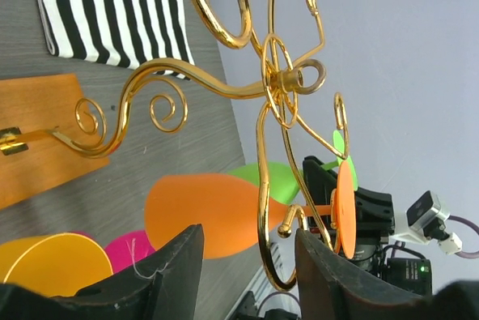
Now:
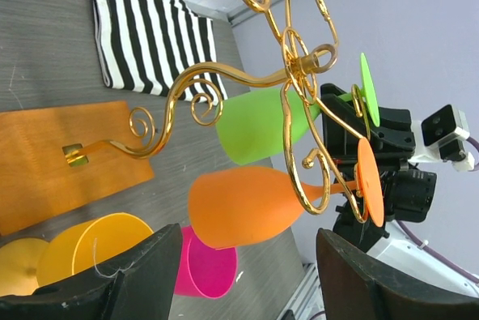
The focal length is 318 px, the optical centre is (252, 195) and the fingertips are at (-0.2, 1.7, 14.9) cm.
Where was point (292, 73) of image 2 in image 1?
[271, 90]
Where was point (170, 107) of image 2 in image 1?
[125, 105]
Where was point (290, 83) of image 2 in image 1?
[269, 107]
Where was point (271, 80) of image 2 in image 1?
[246, 93]
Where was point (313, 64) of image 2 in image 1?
[296, 83]
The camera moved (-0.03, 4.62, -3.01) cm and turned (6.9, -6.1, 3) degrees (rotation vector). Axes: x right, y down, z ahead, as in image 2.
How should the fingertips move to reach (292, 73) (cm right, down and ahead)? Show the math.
Match in image 1: (271, 90)
Lens distortion: small
Corrected for the turn = (271, 90) rotated by (-6.9, 6.1, -3) degrees = (300, 128)
Disparity in y = 128 - 73 = 55 px
Pixels from centre = 128 - 195 = -67 px
Depth = (focal length × move down - pixels from centre × move ahead) / disparity = (318 × 4.62 - (-67) × (-3.01)) / 55 = (1469.16 - 201.67) / 55 = 1267.49 / 55 = 23.0 cm
Right of the camera = (x - centre x) × depth / focal length = (292 - 252) × 23.0 / 318 = 2.9 cm
Down from the camera = (y - centre y) × depth / focal length = (73 - 195) × 23.0 / 318 = -8.8 cm
From the fingertips = (right, down, depth) - fingertips = (2.9, -8.8, 23.0) - (-0.2, 1.7, 14.9) = (3.1, -10.5, 8.1) cm
Would closing now pinch that exact spot? no
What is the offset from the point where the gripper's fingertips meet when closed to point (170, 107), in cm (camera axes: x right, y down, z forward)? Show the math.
Match in image 1: (125, 105)
Lens distortion: small
Corrected for the turn = (125, 105) rotated by (-6.9, 6.1, -3) degrees = (162, 153)
Disparity in y = 153 - 107 = 46 px
Pixels from centre = 153 - 195 = -42 px
Depth = (focal length × move down - pixels from centre × move ahead) / disparity = (318 × 4.62 - (-42) × (-3.01)) / 46 = (1469.16 - 126.42) / 46 = 1342.74 / 46 = 29.2 cm
Right of the camera = (x - centre x) × depth / focal length = (170 - 252) × 29.2 / 318 = -7.5 cm
Down from the camera = (y - centre y) × depth / focal length = (107 - 195) × 29.2 / 318 = -8.1 cm
From the fingertips = (right, down, depth) - fingertips = (-7.5, -8.1, 29.2) - (-0.2, 1.7, 14.9) = (-7.3, -9.8, 14.3) cm
Would closing now pinch that exact spot? no
